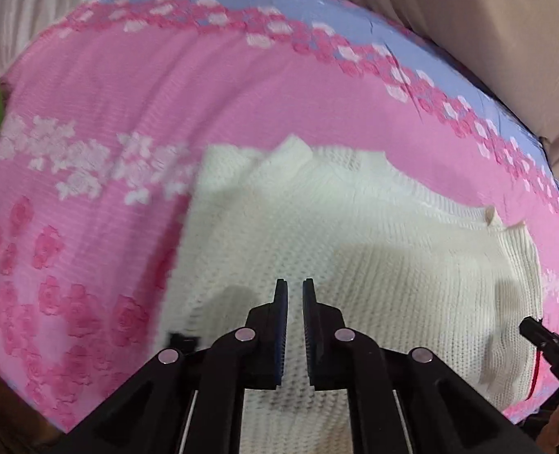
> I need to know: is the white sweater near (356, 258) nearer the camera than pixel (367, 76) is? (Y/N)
Y
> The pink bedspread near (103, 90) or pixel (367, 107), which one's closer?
The pink bedspread near (103, 90)
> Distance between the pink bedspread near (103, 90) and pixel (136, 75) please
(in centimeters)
4.0 centimetres
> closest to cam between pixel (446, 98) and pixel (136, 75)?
Pixel (136, 75)
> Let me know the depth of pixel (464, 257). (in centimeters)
19.0 centimetres
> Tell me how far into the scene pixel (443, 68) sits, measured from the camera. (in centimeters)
36.7 centimetres
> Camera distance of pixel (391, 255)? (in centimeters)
16.5 centimetres
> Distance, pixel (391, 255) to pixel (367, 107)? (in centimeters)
18.0 centimetres
